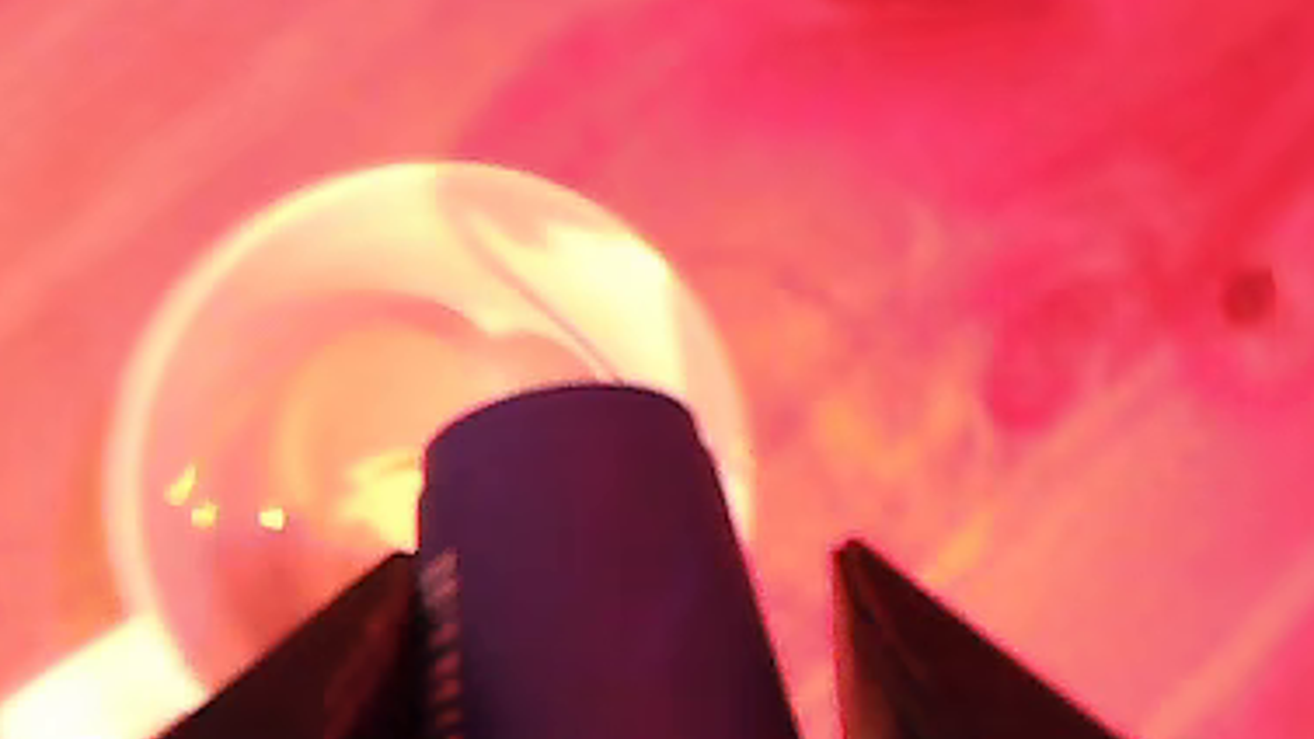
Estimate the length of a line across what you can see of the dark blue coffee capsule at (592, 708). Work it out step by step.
Real span: about 2.5 cm
Endpoints: (422, 735), (781, 680)
Apparent span = sqrt((781 - 422)^2 + (735 - 680)^2) = 363 px
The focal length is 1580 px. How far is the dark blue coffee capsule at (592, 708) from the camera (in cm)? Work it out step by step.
Distance from the camera = focal length * real span / apparent span = 1580 * 2.5 / 363 = 10.9 cm
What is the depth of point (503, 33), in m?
0.302
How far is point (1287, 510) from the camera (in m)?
0.294
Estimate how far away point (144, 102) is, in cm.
29.3
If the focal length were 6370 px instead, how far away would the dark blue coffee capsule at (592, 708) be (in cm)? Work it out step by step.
Distance from the camera = focal length * real span / apparent span = 6370 * 2.5 / 363 = 43.9 cm
